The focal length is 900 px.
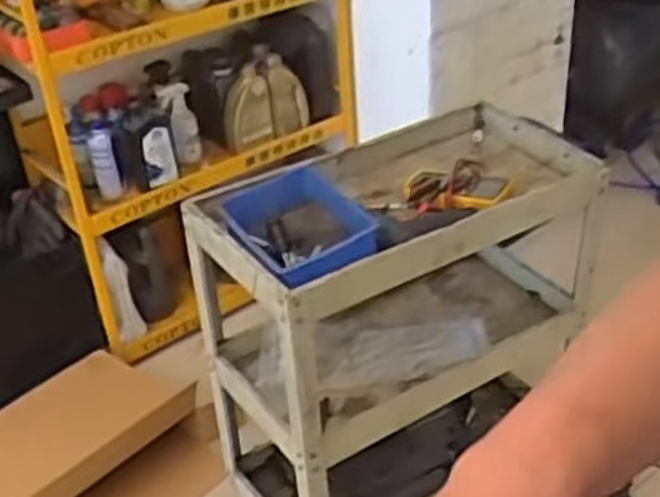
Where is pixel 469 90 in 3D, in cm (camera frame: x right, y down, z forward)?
(39.5, -44.6, 254.5)

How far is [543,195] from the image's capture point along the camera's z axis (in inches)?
59.85

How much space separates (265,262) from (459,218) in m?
0.34

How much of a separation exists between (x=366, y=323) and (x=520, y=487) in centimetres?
151.4

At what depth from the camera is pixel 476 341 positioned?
1.78m

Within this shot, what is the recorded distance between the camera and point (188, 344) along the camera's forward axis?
8.017 ft

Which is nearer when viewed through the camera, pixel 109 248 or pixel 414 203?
pixel 414 203

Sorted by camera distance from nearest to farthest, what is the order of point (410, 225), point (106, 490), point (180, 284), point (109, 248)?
point (410, 225)
point (106, 490)
point (109, 248)
point (180, 284)

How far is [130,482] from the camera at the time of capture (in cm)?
196.4

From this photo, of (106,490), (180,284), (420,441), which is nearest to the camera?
(420,441)

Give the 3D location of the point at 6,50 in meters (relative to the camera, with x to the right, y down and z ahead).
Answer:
(-0.711, -0.434, 2.057)

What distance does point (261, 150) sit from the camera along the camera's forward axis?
2.43m

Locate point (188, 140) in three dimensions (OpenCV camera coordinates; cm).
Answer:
(-36.2, -27.4, 234.4)

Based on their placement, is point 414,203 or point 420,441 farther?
point 420,441

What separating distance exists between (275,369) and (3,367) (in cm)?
83.7

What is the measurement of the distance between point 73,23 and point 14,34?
15.7 cm

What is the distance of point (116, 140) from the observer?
2.21 metres

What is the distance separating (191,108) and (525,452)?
2.13m

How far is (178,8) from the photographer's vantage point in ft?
7.35

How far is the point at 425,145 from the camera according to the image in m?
1.79

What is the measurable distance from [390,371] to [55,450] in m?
0.88

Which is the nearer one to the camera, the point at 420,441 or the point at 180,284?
the point at 420,441

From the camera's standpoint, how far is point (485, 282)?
1.89 meters
